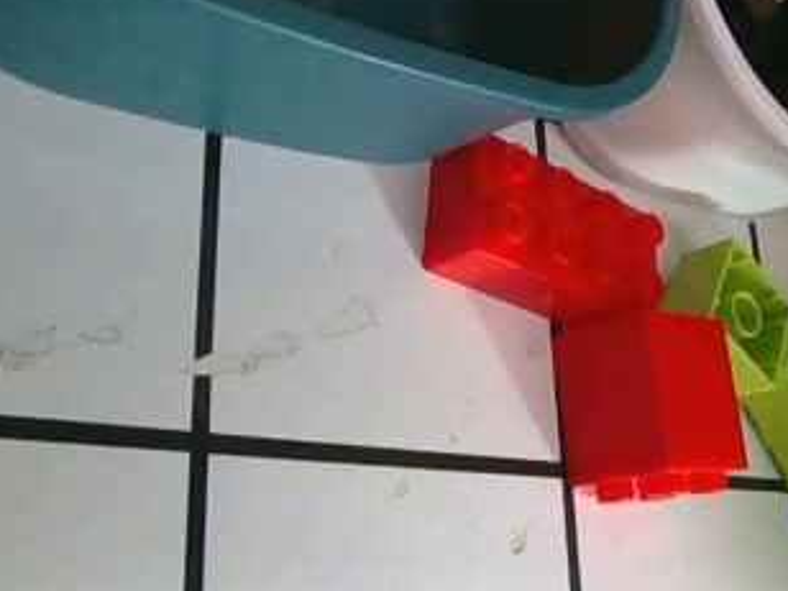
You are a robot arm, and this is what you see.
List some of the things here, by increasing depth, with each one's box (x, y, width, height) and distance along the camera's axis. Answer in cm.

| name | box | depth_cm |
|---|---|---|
| red toy block | [422, 138, 243, 184] | 22.9 |
| red toy block | [555, 310, 192, 194] | 23.6 |

